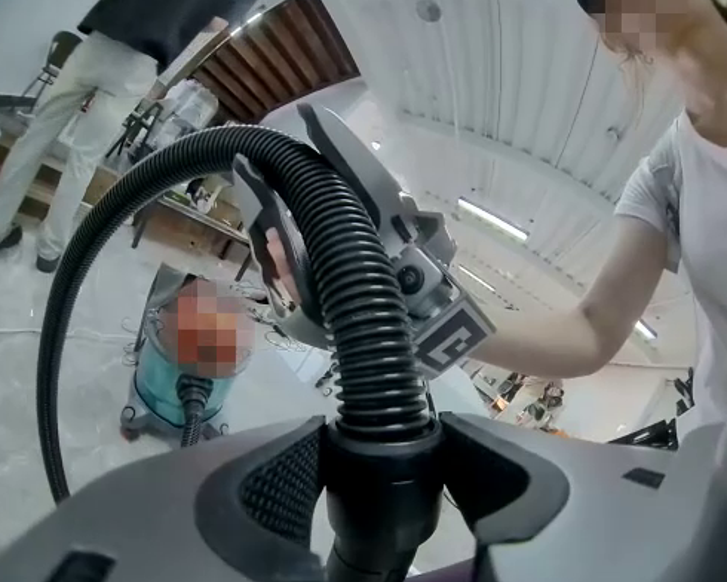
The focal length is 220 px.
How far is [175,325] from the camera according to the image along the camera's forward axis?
0.47m

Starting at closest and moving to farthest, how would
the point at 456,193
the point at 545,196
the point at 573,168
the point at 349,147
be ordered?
the point at 349,147 → the point at 573,168 → the point at 545,196 → the point at 456,193

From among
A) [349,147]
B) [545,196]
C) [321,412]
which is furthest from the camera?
[545,196]

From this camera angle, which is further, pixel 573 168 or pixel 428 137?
pixel 428 137

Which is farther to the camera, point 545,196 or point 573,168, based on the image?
point 545,196

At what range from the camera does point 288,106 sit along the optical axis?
2917mm

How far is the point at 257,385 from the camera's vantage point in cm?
103.7

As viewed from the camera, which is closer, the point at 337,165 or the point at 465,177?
the point at 337,165

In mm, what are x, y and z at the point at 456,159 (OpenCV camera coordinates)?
(1330, -1964, 2911)

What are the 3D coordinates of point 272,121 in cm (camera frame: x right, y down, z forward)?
(-147.2, -269.5, 301.5)

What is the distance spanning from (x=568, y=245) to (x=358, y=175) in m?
3.83

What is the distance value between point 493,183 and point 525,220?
77.5cm

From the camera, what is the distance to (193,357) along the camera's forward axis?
47.3 centimetres

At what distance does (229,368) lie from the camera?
540mm

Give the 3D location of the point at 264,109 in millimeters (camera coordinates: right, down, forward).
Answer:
(-1597, -2890, 2924)

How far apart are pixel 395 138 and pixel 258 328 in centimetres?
312.2

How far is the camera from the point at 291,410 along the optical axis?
1037 mm

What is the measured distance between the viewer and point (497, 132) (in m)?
1.98

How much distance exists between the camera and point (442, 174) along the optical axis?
3466 millimetres

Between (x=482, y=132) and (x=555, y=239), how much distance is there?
1.90 meters

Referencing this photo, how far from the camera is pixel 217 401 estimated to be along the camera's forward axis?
0.59 m

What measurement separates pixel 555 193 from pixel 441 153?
1.74 metres

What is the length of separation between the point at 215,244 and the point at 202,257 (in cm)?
27.3
